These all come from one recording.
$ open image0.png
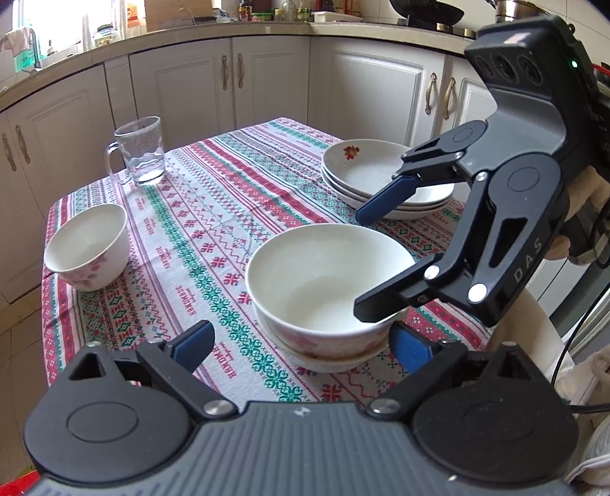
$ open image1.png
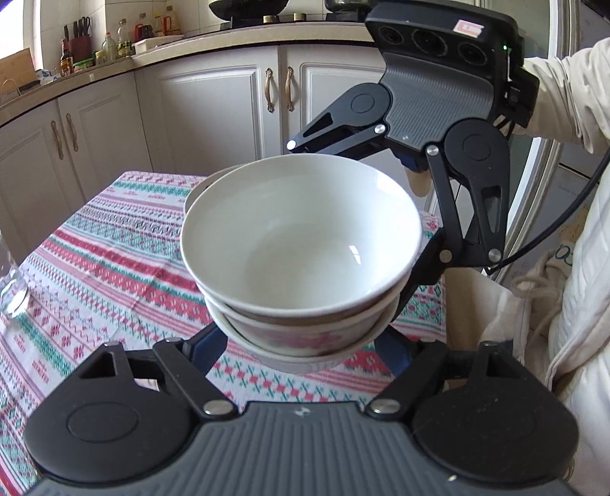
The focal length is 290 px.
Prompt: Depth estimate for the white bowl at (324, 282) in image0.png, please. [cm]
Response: 21.2 cm

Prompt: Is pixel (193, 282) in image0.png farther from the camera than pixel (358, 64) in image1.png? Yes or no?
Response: no

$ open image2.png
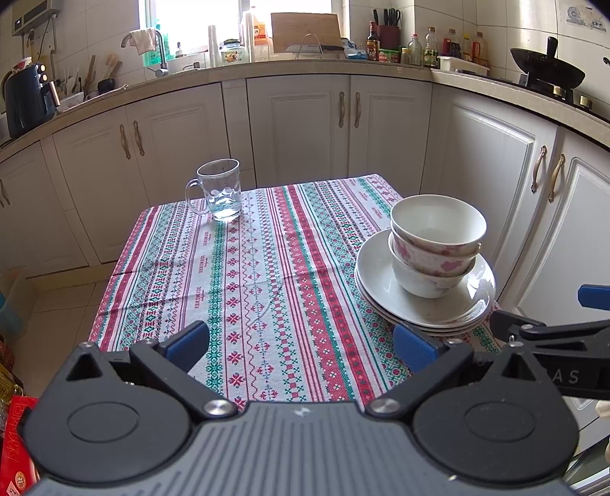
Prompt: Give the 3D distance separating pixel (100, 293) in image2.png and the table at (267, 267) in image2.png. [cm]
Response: 119.6 cm

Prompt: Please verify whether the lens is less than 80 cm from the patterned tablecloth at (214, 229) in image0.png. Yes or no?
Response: yes

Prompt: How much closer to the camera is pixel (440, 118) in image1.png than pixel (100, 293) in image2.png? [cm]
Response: 98.9 cm

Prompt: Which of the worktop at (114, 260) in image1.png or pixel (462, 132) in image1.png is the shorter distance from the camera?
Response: pixel (462, 132) in image1.png

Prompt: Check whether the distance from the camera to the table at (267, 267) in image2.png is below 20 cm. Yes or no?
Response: no

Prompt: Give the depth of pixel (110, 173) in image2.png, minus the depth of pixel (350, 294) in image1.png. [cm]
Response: 77.2 cm

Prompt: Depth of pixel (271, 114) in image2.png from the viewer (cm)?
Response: 94.1 cm

